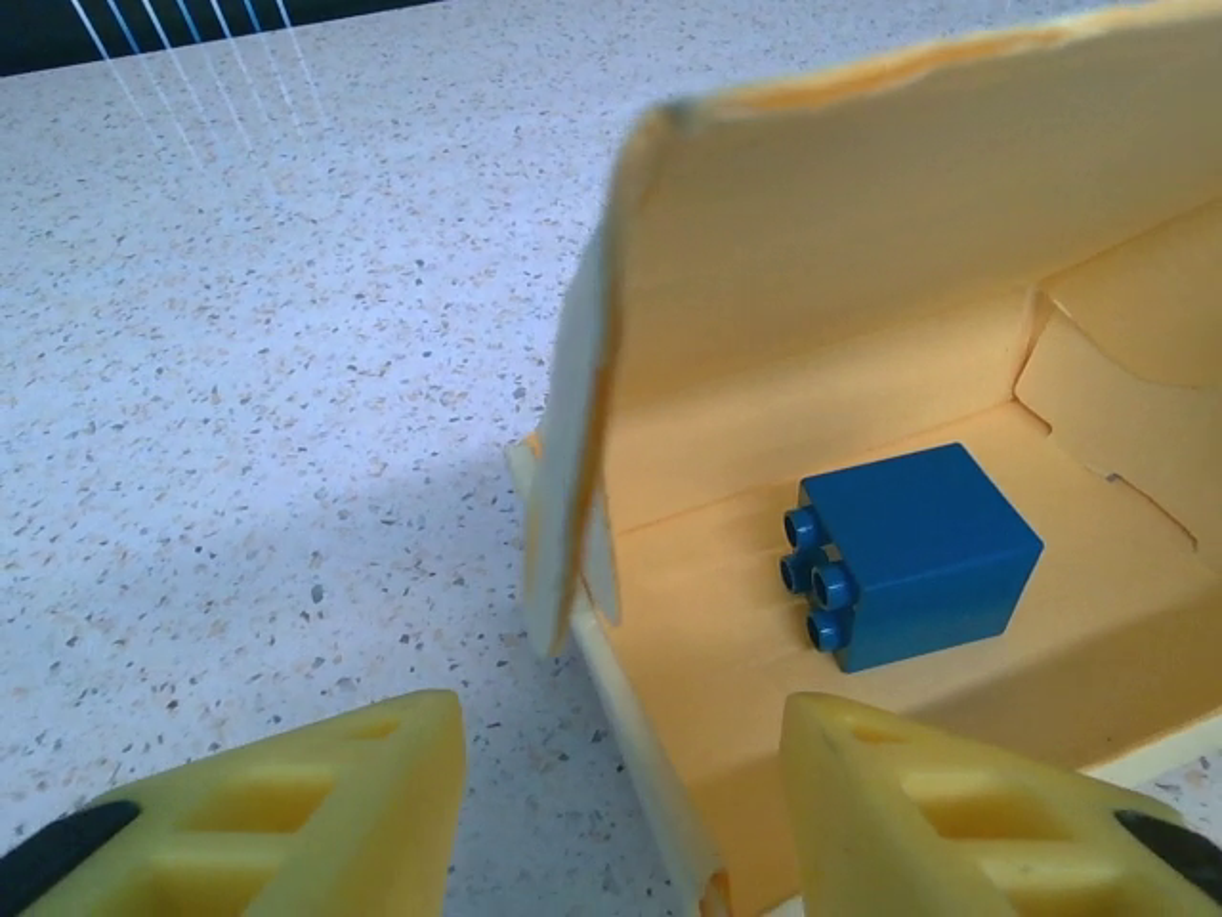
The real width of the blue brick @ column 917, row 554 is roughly 53 mm.
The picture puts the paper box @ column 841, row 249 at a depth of 115 mm.
